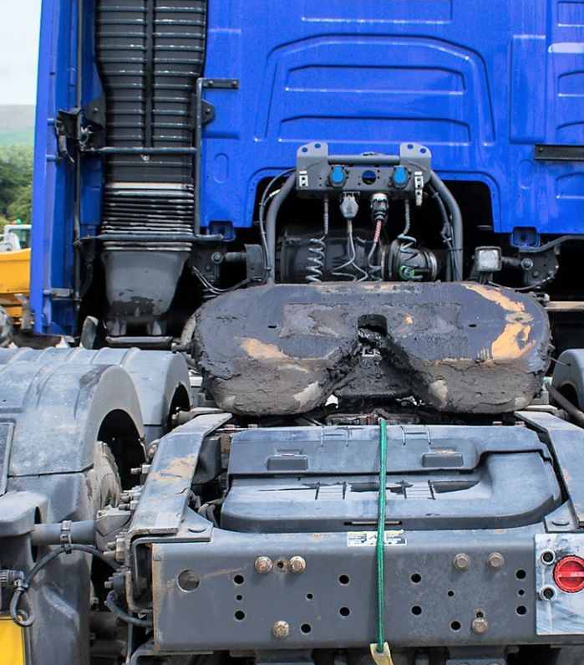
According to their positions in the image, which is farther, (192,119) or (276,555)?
(192,119)

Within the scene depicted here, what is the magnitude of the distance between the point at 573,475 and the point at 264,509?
668 millimetres

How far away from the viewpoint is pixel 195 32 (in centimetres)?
508

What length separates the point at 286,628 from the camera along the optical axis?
2.69 metres

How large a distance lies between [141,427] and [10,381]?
59 centimetres

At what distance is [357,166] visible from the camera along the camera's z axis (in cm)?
486

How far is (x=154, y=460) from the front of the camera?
10.5ft

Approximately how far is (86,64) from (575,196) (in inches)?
74.8

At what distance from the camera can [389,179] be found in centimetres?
484

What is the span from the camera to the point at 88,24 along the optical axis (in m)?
5.16

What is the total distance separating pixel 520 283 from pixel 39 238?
1779 mm

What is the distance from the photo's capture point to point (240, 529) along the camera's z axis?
2846 millimetres

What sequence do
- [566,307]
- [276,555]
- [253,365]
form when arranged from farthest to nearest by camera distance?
[566,307] → [253,365] → [276,555]

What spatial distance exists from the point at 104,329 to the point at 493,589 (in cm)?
294

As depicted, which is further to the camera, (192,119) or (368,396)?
(192,119)

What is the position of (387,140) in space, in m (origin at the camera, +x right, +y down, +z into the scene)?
(0.35, -0.71, 5.06)

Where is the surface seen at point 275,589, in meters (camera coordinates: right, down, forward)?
(-0.03, 0.50, 2.70)

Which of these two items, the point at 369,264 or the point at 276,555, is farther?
the point at 369,264

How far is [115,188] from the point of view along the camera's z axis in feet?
17.0

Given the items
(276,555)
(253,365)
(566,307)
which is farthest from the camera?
(566,307)

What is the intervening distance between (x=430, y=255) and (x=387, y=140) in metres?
0.46

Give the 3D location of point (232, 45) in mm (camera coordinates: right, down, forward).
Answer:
(-220, -1068, 5096)

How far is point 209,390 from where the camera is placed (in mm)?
3737
